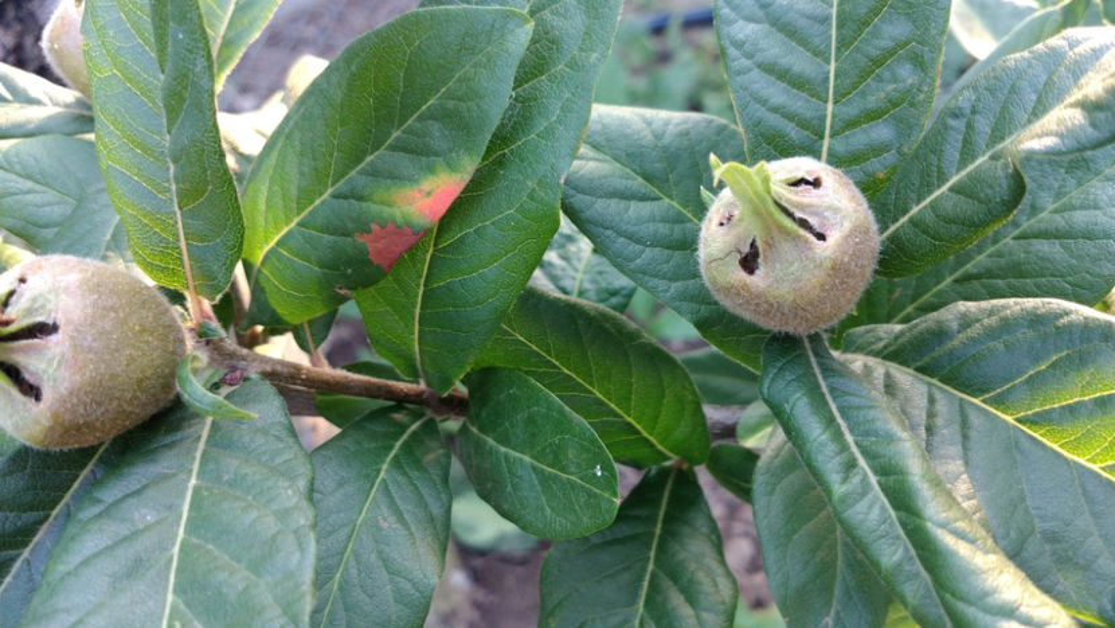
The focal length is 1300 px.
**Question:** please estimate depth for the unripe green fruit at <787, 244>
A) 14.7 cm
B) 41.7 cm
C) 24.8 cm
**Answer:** C)

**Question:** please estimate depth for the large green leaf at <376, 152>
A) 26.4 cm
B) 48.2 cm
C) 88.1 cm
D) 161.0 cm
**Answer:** A)

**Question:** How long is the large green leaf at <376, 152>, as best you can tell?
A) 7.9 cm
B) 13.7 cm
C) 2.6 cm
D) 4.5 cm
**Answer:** A)

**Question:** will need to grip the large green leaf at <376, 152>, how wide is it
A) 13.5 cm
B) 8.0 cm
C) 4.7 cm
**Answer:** C)

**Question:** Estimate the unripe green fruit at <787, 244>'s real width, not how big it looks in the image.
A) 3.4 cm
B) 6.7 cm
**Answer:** A)

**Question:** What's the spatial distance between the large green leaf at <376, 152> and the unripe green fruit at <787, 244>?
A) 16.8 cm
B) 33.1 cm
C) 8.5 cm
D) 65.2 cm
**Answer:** C)

